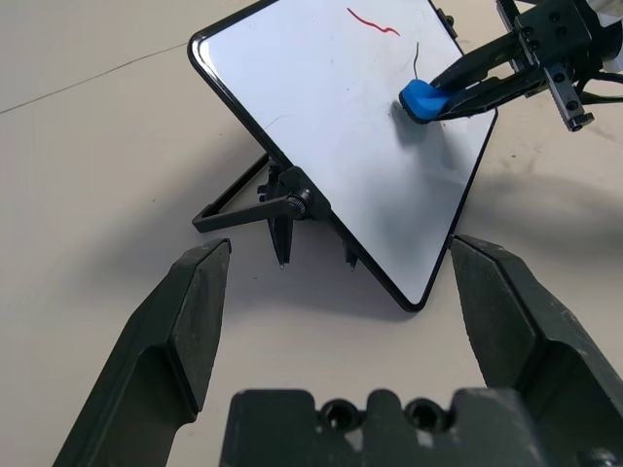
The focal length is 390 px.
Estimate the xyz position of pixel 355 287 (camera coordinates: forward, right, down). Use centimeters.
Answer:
(24.9, 2.8, 3.4)

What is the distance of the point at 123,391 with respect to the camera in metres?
0.069

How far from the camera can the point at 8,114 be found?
0.353 m

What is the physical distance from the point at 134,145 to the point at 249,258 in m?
0.166

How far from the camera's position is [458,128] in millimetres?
341

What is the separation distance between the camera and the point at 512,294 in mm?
85

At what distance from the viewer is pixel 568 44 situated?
0.786 feet

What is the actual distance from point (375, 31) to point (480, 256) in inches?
9.90

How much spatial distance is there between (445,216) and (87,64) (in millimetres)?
420

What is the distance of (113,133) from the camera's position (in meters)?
0.344

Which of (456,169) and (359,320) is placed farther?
(456,169)

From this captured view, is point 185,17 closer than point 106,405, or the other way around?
point 106,405

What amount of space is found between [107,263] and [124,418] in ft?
0.679

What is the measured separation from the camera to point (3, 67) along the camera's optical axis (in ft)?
1.346

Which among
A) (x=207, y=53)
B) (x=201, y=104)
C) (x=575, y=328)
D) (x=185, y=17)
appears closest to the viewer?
(x=575, y=328)

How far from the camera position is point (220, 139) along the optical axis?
1.155 feet

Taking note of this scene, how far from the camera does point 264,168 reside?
12.92 inches

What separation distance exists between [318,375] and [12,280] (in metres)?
0.197

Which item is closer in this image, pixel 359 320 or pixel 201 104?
pixel 359 320

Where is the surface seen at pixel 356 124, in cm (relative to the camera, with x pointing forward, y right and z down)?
(25.1, 2.9, -7.2)

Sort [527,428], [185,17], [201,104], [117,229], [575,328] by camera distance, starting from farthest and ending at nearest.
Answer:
[185,17] > [201,104] > [117,229] > [575,328] > [527,428]

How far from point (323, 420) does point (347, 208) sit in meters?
0.174

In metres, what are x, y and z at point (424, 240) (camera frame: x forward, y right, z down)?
(0.263, 0.076, 0.004)
